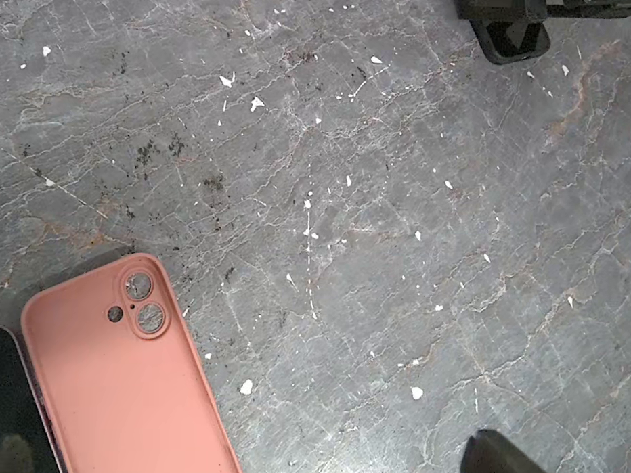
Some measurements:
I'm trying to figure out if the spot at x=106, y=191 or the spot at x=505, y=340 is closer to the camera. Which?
the spot at x=106, y=191
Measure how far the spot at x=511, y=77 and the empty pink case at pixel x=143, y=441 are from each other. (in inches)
15 inches
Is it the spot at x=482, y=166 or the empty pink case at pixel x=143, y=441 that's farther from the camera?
the spot at x=482, y=166
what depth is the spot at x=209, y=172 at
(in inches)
11 inches
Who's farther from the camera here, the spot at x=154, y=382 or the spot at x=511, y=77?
the spot at x=511, y=77
